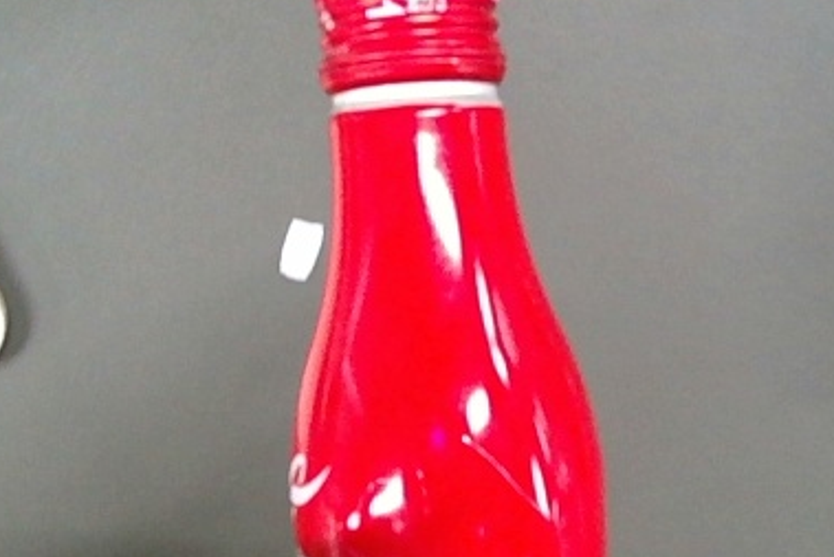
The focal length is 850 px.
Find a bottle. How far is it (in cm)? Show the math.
Location: (445, 478)
Opposite edges: (298, 412), (586, 396)
Apparent span = √((586 − 298)² + (412 − 396)²) = 288 px
Actual span ≈ 4.3 cm
Distance = focal length × actual span / apparent span = 850 × 4.3 / 288 = 12.7 cm
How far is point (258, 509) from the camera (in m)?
0.50
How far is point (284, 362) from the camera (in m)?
0.47
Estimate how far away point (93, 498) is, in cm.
48.5
